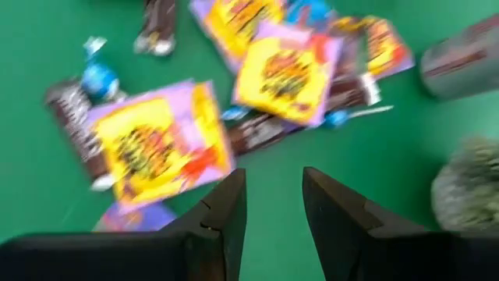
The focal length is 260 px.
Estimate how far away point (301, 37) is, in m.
0.210
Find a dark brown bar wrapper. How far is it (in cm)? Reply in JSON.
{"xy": [66, 98], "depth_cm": 18.9}
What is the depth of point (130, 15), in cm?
21.3
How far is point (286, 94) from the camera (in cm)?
20.5
